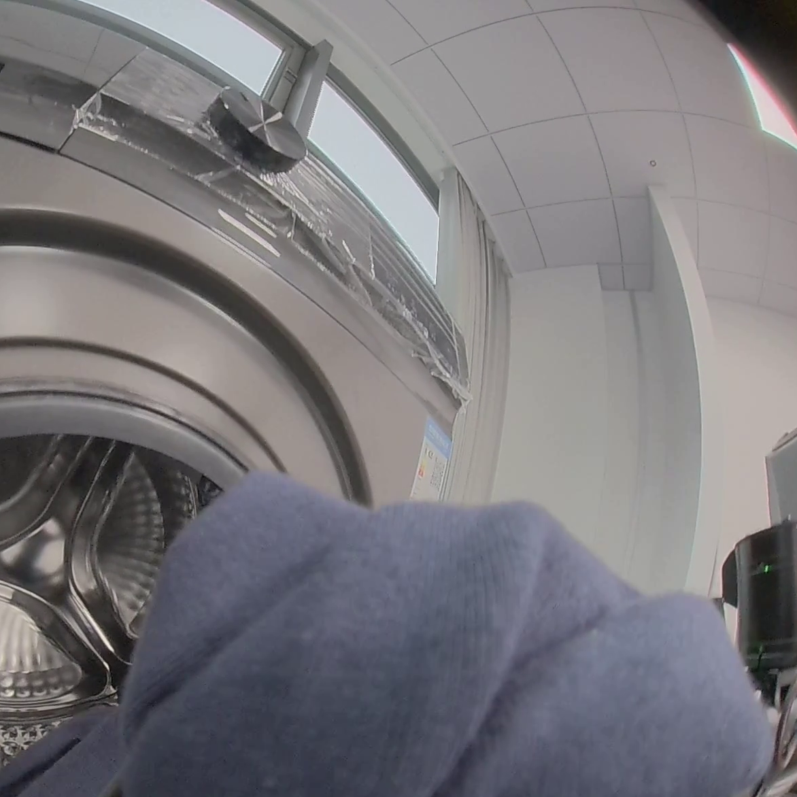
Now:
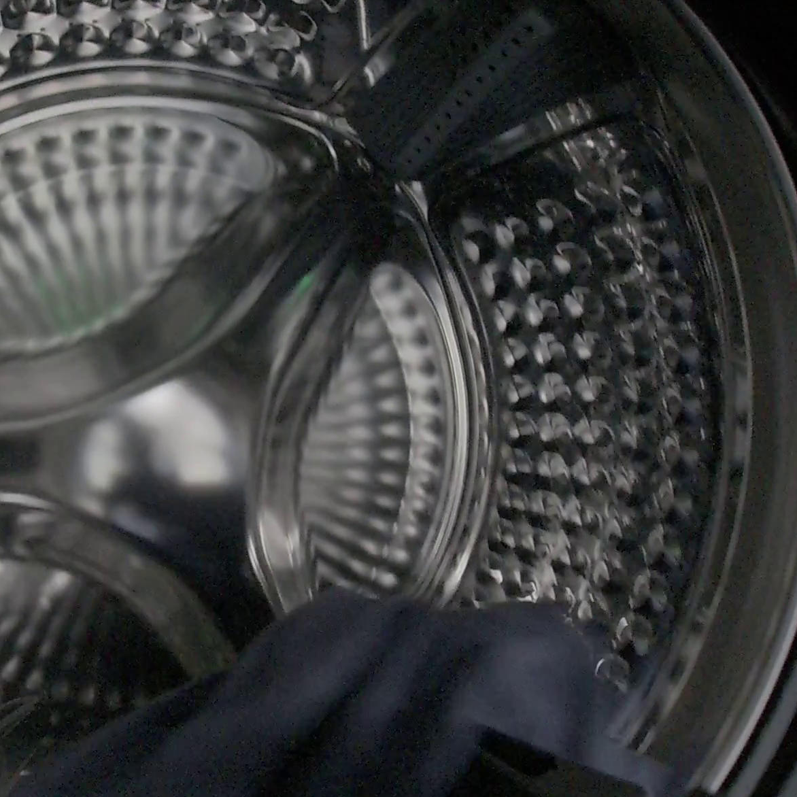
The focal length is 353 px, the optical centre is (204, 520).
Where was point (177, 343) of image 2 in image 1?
[37, 511]
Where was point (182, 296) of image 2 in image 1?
[38, 489]
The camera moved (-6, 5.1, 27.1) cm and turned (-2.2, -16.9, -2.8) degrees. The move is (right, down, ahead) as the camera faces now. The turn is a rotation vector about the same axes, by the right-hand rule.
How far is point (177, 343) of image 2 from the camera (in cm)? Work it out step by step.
Match in image 1: (37, 511)
Lens distortion: too large to triangulate
Estimated depth ≈ 15.4 cm
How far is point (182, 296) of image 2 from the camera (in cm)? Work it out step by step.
Match in image 1: (38, 489)
Lens distortion: too large to triangulate
Estimated depth ≈ 15.3 cm
